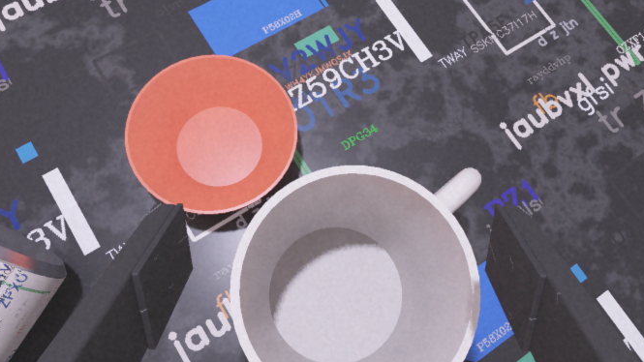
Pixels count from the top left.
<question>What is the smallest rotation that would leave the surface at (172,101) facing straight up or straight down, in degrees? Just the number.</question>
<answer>51</answer>
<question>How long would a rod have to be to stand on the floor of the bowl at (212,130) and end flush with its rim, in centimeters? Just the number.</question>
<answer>2.3</answer>
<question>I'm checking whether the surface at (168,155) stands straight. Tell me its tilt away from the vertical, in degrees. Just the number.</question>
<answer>39</answer>
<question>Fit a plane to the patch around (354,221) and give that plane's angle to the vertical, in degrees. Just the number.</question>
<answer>4</answer>
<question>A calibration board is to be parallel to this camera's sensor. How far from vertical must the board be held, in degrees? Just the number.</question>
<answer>75</answer>
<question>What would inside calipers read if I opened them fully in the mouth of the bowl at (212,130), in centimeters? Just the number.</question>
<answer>8.4</answer>
